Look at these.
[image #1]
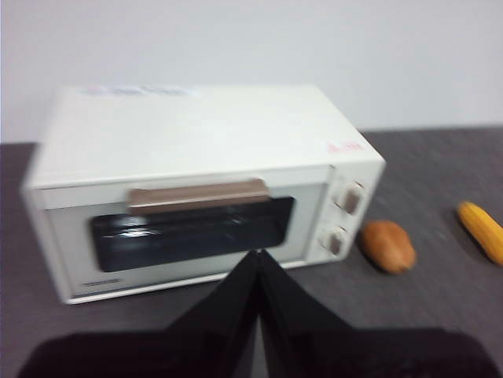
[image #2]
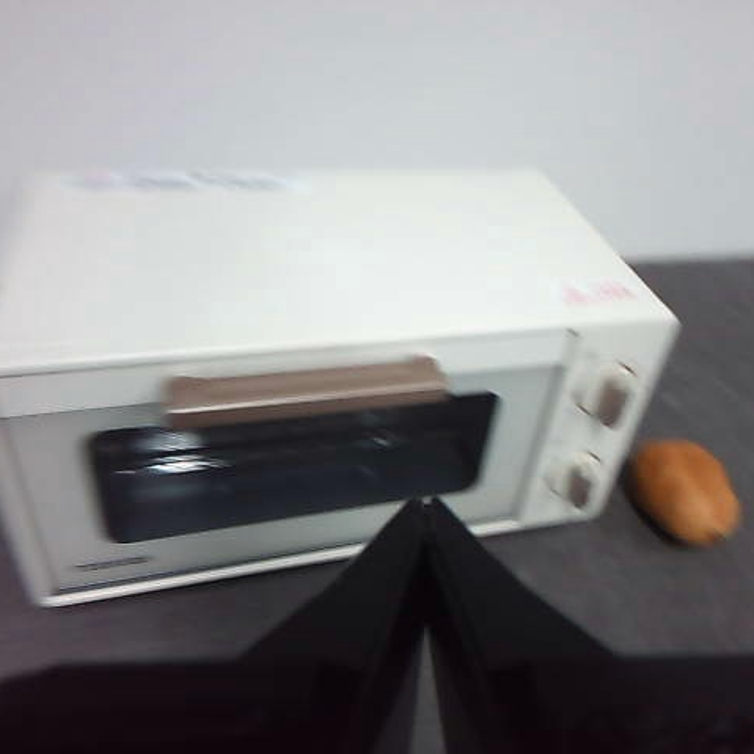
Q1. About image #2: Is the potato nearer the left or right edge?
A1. Right.

